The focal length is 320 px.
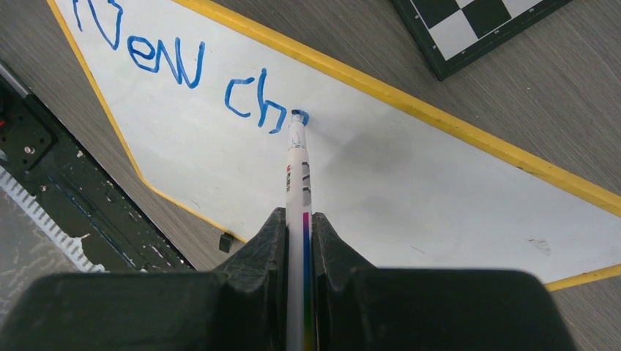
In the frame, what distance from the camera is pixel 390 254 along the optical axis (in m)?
0.240

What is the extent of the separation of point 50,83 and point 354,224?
1.429 feet

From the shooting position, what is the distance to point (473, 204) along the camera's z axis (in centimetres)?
16.5

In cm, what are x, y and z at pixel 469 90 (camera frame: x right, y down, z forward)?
(17.6, -9.6, 34.1)

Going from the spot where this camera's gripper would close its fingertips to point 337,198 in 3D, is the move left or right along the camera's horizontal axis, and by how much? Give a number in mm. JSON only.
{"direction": "right", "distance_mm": 24}

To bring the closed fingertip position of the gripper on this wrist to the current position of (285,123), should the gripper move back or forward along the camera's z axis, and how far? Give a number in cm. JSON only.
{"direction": "forward", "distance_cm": 3.4}

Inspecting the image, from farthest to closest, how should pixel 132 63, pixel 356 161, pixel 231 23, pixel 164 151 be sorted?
pixel 164 151
pixel 132 63
pixel 356 161
pixel 231 23

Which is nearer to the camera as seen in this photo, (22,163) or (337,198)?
(337,198)

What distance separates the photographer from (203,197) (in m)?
0.319

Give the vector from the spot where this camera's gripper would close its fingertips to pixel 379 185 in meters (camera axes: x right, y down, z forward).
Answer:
(0.046, -0.014, 0.038)

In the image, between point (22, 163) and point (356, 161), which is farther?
point (22, 163)

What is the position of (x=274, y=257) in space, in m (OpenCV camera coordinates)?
(-0.009, 0.023, 0.091)

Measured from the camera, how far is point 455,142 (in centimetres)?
14.1

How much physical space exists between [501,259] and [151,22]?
0.240 metres

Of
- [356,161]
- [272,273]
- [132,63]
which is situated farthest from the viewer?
[132,63]

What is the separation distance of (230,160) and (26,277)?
1.408 feet

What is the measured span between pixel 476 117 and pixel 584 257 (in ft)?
0.718

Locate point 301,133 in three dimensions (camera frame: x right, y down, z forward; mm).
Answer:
(-3, -22, 154)

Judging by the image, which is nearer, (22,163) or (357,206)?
(357,206)

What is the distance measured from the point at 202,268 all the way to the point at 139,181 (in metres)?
0.140

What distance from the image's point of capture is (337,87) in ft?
0.485

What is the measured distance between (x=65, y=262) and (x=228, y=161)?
0.361 m

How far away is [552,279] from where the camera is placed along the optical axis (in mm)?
181

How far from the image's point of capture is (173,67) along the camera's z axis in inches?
7.39

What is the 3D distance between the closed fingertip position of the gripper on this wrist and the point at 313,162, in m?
0.056

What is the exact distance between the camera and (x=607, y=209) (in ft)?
0.439

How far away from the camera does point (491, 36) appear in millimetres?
313
